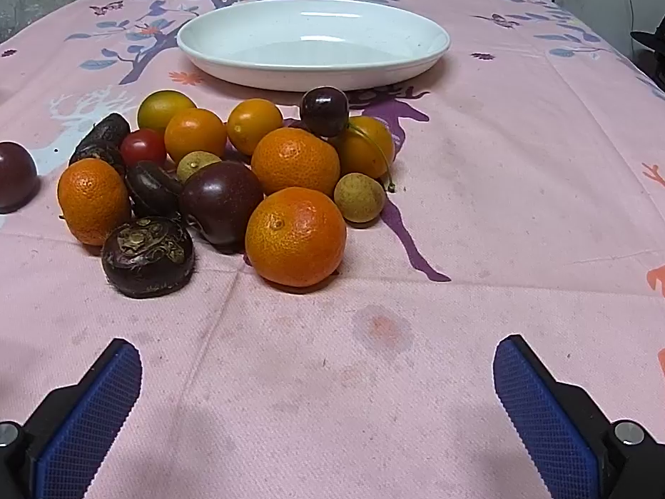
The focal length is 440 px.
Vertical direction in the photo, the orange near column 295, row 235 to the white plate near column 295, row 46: up.
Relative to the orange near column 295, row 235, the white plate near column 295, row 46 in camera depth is farther.
